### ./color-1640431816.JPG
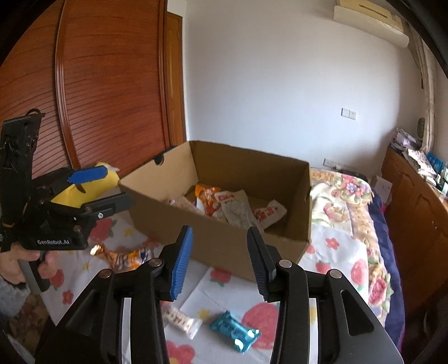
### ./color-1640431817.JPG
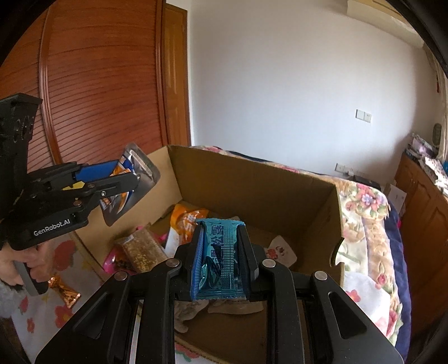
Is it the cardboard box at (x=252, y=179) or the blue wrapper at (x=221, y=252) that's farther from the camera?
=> The cardboard box.
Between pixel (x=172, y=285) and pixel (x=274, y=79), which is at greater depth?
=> Pixel (x=274, y=79).
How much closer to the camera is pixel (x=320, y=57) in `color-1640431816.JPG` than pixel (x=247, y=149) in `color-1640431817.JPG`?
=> 0.800 m.
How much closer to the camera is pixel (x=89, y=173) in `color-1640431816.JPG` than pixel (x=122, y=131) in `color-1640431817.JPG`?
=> 0.587 m.
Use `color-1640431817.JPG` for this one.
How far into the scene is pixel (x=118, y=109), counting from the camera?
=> Roughly 0.703 m.
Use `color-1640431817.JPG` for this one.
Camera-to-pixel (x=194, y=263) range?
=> Roughly 0.076 m.
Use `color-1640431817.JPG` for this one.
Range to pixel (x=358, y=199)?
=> Roughly 0.721 m.
